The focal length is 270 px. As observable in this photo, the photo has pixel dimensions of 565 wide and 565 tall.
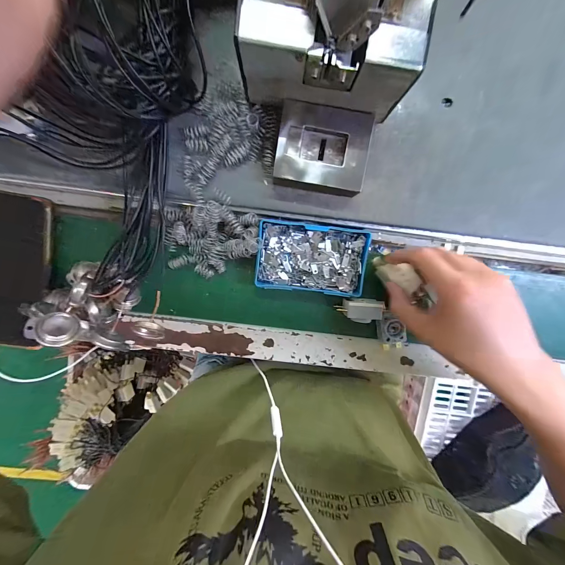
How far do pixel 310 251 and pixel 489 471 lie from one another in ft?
1.854

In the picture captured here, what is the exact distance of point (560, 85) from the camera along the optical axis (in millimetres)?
252

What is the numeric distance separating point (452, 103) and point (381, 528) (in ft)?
1.204

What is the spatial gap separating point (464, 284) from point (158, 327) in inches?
9.72

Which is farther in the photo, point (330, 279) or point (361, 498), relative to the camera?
point (330, 279)

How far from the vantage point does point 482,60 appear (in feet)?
0.821

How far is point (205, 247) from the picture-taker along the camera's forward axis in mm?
287

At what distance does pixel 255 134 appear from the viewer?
0.249 m

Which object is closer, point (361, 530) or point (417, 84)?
point (361, 530)

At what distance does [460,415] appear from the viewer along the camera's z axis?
0.545m

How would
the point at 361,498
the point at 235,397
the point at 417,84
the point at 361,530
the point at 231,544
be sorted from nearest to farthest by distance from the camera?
the point at 231,544, the point at 361,530, the point at 361,498, the point at 417,84, the point at 235,397

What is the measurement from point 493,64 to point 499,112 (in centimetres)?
4.3

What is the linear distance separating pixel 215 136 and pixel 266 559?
0.318 meters

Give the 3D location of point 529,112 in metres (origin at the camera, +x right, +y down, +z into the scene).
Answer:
(0.236, -0.162, 0.255)

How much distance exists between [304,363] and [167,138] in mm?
275

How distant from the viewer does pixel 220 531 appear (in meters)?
0.175

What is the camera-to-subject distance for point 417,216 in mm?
269

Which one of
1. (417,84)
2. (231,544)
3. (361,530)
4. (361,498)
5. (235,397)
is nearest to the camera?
(231,544)

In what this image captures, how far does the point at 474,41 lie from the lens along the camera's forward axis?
245mm

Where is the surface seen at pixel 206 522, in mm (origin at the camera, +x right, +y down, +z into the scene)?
(-51, 161, 179)

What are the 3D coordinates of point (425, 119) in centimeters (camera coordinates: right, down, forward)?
(13.7, -15.6, 25.7)

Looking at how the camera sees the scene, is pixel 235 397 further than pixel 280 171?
Yes

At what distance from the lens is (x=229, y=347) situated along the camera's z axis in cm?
31.3
